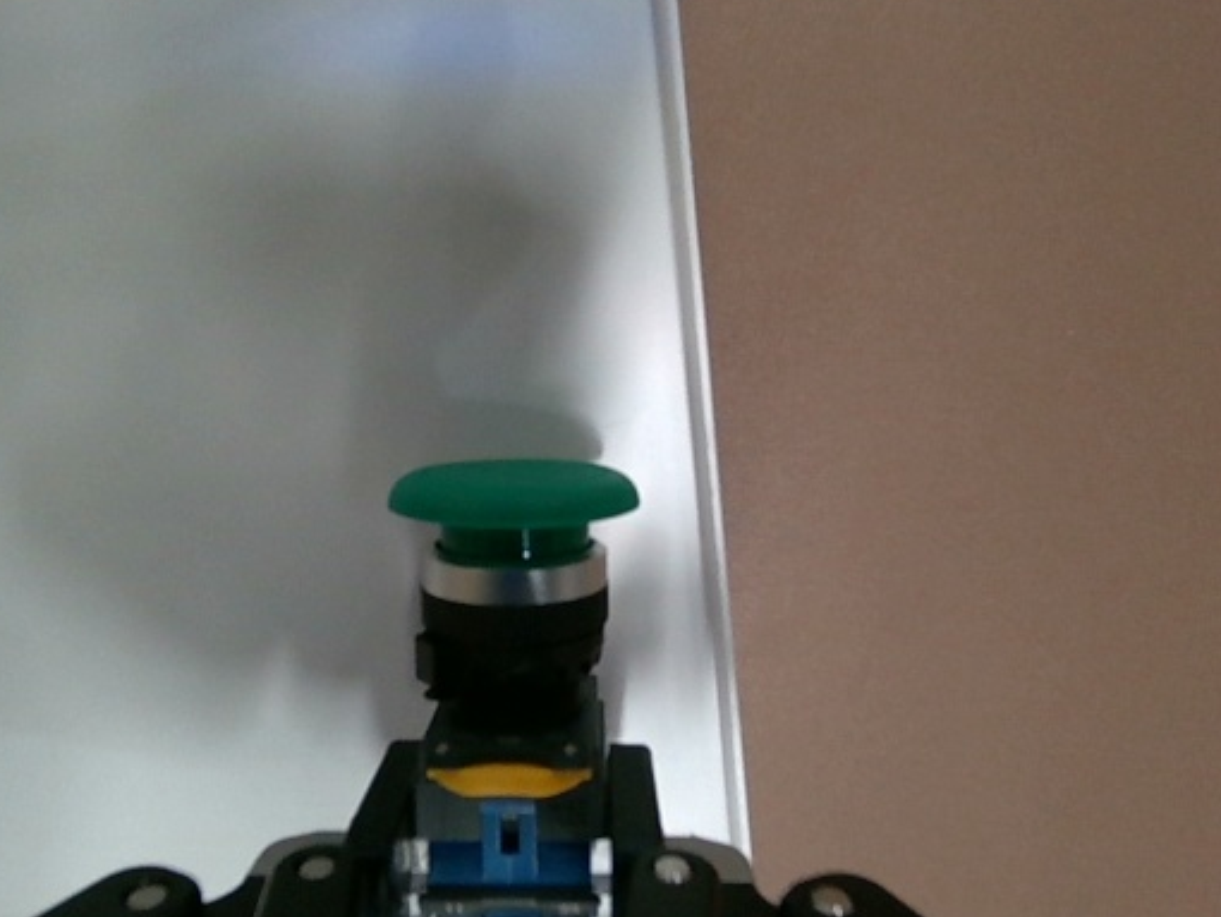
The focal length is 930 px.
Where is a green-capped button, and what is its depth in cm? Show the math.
Location: (508, 511)
Edges: (396, 512), (628, 512)
Size in the image = 628 - 396 = 232 px
Physical size ≈ 3.3 cm
Distance = focal length × physical size / size in the image = 930 × 3.3 / 232 = 13.2 cm
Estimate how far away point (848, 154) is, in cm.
22.7
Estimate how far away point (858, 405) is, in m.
0.24
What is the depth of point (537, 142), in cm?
17.1
